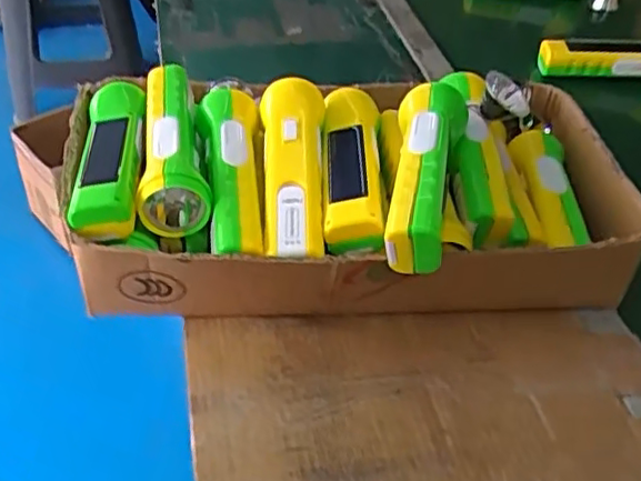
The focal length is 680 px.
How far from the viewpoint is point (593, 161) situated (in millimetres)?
578

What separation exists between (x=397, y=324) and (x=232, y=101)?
0.718 feet

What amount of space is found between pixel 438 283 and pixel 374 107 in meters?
0.171

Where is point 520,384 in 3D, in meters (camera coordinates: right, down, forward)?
(0.141, 0.102, 0.483)

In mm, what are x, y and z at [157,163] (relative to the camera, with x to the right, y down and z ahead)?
(-116, -54, 483)

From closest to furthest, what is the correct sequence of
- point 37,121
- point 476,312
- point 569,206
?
1. point 476,312
2. point 569,206
3. point 37,121

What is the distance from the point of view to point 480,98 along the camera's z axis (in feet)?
1.861

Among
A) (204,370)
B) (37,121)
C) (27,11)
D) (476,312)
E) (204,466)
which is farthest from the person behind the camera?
(27,11)

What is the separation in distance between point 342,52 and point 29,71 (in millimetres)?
1195

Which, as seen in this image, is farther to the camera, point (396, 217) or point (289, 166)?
point (289, 166)

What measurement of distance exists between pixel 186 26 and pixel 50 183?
646mm

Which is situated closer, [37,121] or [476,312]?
[476,312]

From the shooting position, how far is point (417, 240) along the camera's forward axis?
16.99 inches

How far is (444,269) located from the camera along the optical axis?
1.597 ft

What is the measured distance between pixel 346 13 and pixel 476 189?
16.72 inches

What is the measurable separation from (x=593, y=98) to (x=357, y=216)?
0.526 m

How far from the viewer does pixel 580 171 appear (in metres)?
0.588

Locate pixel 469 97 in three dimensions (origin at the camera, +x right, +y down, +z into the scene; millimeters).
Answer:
(122, -118, 574)

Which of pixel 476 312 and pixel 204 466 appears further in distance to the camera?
pixel 476 312

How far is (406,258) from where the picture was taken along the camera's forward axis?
0.443 meters

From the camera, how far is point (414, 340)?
0.507 m

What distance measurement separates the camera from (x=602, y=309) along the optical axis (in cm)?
53.9

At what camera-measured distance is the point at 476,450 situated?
43.9 centimetres
